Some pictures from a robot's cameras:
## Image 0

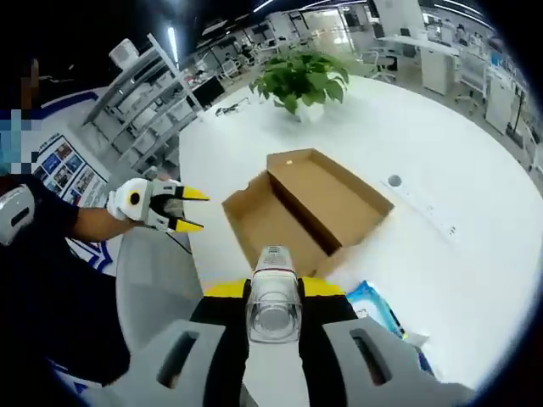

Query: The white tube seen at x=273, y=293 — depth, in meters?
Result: approx. 0.083 m
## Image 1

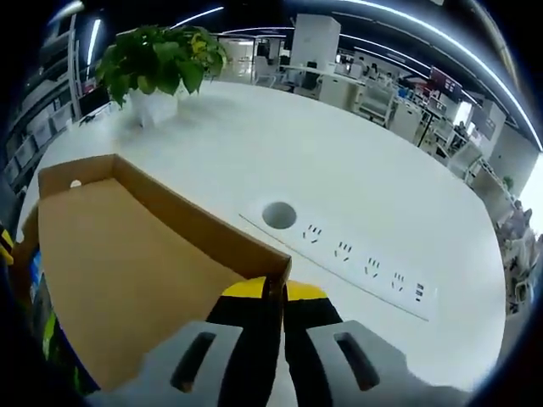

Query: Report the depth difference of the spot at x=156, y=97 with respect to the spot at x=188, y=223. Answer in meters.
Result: approx. 0.184 m
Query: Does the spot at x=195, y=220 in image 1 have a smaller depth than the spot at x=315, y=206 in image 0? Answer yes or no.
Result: yes
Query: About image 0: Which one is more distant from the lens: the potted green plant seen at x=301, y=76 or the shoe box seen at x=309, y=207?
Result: the potted green plant
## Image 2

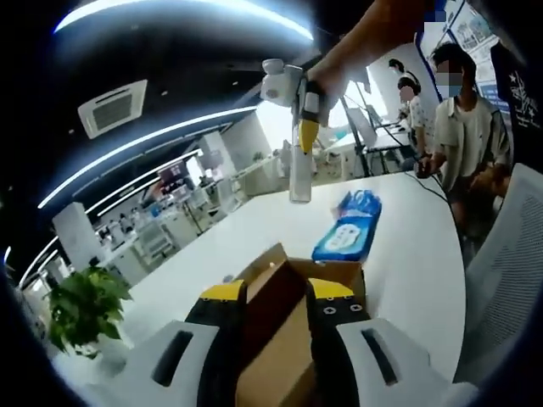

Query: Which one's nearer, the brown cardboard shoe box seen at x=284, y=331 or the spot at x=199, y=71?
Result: the brown cardboard shoe box seen at x=284, y=331
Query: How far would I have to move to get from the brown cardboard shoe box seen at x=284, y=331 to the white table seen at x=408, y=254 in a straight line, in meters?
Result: approx. 0.300 m
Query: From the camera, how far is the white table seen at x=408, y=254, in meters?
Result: approx. 0.303 m
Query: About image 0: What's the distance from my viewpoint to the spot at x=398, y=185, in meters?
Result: approx. 0.383 m
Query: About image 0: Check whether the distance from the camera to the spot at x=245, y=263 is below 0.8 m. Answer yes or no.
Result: yes
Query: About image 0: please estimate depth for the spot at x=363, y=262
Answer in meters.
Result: approx. 0.327 m
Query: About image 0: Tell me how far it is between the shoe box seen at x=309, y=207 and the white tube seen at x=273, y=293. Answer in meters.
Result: approx. 0.282 m
